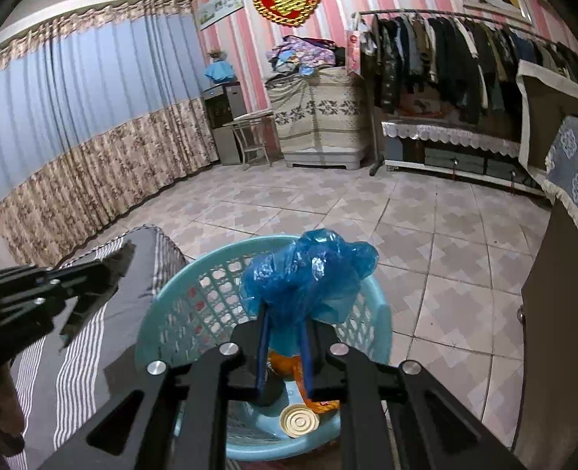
Q: In terms of distance from the camera, by what margin does the point at (127, 147) exceed the round gold lid at (299, 422)? Measure in mm.
A: 1738
Q: Let me know the depth of the crumpled blue plastic bag at (308, 274). Measure in mm.
A: 107
Q: The basket at (189, 277) is less than 100 millimeters from camera, true?
A: no
Q: Depth reading at the point at (212, 278)? Measure in mm.
A: 299
Q: How far back from the lens is the point at (410, 123)? Measure in mm.
A: 1484
Q: Report the depth value at the point at (242, 92). Measure in mm.
A: 2491
